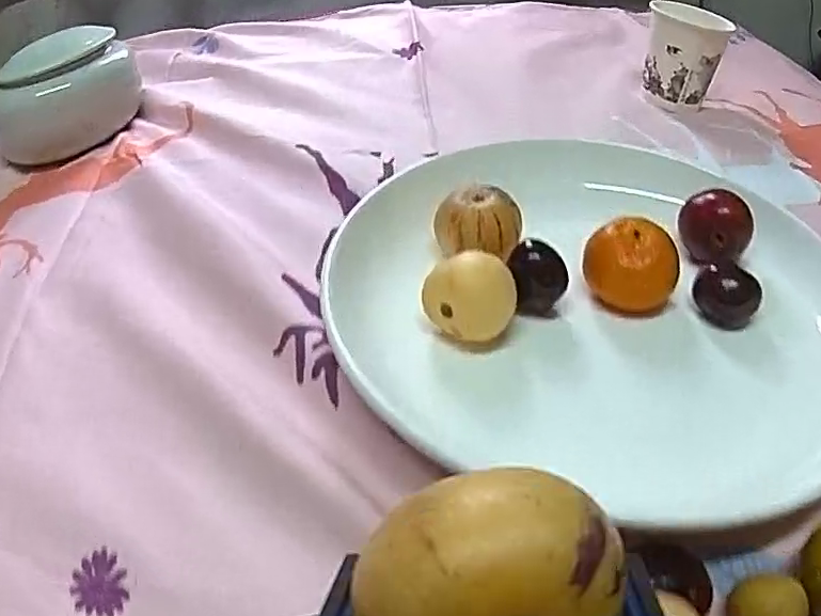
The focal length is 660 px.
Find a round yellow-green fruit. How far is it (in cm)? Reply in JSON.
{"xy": [491, 584], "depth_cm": 9.0}
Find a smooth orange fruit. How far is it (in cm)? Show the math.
Position in the image: (628, 256)
Edge pixels: (631, 216), (631, 313)
Apparent size = 313 − 216 = 97 px
Actual size ≈ 4.5 cm
Distance from the camera = focal length × actual size ÷ apparent size = 660 × 4.5 ÷ 97 = 30.6 cm
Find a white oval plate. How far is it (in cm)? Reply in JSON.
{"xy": [681, 421], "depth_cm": 26.0}
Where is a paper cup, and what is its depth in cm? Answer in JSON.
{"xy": [688, 40], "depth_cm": 43.7}
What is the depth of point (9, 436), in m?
0.234
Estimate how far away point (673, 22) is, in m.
0.431
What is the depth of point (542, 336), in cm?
28.7
